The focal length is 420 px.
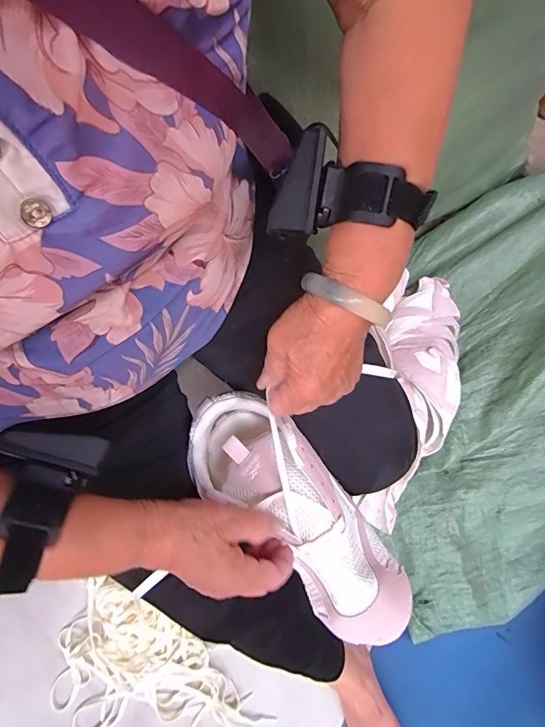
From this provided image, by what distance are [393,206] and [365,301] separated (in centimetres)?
5.9

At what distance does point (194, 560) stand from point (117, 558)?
50 millimetres

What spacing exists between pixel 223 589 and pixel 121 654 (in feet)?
1.465

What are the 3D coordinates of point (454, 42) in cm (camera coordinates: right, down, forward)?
(10.3, -18.1, 23.6)

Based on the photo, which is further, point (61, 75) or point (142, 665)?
point (142, 665)

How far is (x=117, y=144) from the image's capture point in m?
0.182

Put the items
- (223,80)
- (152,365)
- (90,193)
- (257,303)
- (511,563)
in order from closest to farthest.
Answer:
(90,193)
(223,80)
(152,365)
(257,303)
(511,563)

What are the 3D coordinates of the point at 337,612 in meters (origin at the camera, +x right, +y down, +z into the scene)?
(0.053, 0.203, 0.341)

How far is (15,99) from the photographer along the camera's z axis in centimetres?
14.8

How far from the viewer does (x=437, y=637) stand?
2.223 ft

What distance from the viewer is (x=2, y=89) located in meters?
0.144

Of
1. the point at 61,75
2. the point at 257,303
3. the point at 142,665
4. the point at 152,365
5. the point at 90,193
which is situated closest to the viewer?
the point at 61,75

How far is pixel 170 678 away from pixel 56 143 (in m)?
0.713

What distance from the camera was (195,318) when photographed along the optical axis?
33.4 cm

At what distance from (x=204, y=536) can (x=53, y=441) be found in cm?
12.4

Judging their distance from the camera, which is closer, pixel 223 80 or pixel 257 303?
pixel 223 80

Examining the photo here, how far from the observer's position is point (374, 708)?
57.9 centimetres

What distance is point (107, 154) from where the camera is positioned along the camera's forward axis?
0.183 meters

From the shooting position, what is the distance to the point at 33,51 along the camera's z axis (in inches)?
6.06

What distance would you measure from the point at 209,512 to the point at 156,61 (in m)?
0.265

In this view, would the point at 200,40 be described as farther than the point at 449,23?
No

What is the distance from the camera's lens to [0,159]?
0.164 metres

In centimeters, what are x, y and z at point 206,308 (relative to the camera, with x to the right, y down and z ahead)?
(-5.3, -4.4, 33.7)
